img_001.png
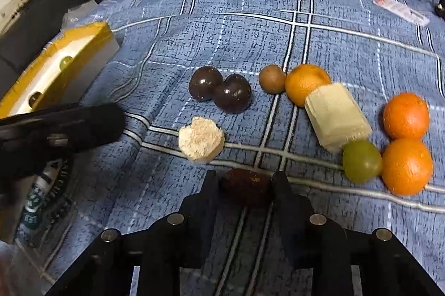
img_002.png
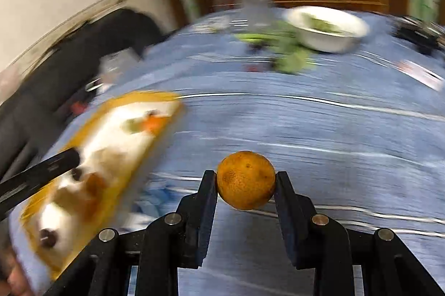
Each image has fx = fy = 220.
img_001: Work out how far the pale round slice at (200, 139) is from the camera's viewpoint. 0.138 m
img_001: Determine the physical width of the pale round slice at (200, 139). 0.028 m
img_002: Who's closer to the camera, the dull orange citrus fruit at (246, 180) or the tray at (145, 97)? The dull orange citrus fruit
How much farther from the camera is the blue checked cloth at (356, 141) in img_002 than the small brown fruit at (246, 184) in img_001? 0.122 m
